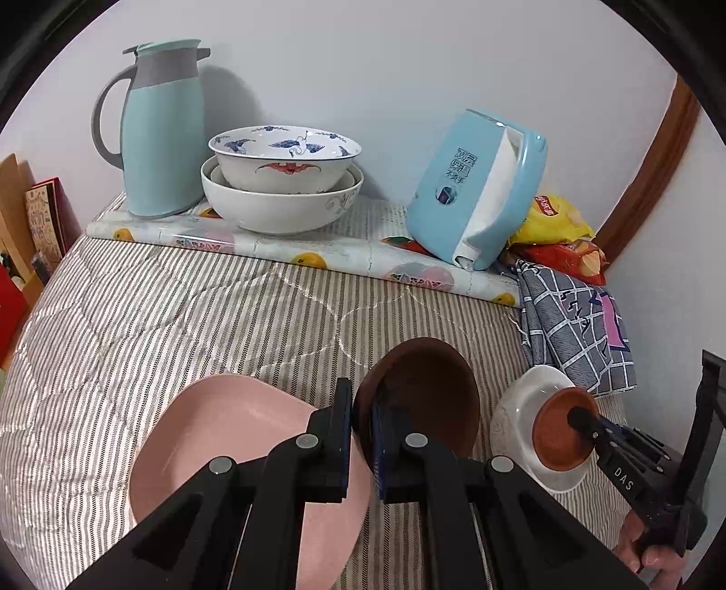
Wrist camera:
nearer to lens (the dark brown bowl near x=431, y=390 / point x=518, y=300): the dark brown bowl near x=431, y=390
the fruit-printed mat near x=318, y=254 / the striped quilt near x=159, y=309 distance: 6.9 inches
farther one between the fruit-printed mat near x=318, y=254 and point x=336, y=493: the fruit-printed mat near x=318, y=254
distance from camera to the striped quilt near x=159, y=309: 8.8 inches
